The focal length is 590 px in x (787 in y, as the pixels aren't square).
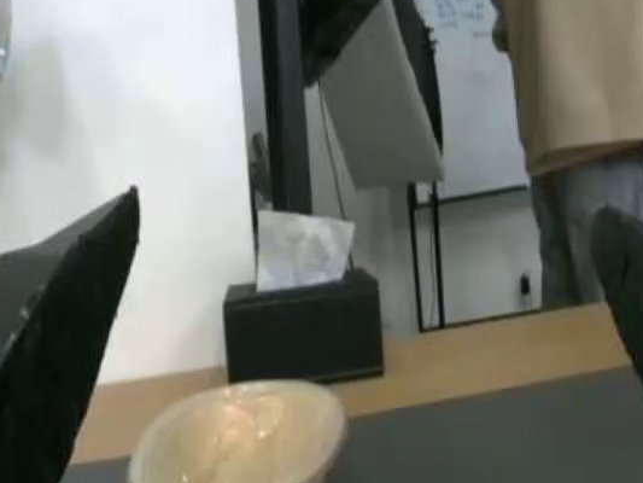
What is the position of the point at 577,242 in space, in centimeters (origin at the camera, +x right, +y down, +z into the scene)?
(58.9, 0.0, 134.6)

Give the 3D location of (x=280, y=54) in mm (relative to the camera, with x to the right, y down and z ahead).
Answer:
(-73, -247, 1024)

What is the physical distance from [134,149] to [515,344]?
591mm

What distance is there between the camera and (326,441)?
0.42 metres

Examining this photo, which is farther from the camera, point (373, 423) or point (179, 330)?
point (179, 330)

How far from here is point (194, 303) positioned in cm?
89.2

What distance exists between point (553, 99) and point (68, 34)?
1010 millimetres

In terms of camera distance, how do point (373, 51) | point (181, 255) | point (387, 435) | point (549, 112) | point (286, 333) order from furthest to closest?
point (373, 51)
point (549, 112)
point (181, 255)
point (286, 333)
point (387, 435)

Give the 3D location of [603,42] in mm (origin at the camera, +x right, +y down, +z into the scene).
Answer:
(614, -325, 1261)

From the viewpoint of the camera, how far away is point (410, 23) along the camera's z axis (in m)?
1.92

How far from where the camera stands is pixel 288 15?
1016 millimetres

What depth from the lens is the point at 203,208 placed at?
2.914 ft

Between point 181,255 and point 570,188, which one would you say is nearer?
point 181,255

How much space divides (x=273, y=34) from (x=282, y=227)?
437mm

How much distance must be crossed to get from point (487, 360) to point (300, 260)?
262 mm

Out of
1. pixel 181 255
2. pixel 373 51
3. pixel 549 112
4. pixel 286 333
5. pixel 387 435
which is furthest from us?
pixel 373 51

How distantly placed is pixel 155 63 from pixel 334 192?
222.1 centimetres

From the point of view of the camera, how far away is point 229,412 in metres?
0.50

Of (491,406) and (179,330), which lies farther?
(179,330)

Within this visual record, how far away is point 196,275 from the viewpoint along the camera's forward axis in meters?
0.89

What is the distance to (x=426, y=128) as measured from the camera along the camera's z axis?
6.253ft

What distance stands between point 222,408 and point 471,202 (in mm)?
2759

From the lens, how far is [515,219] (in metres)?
3.13
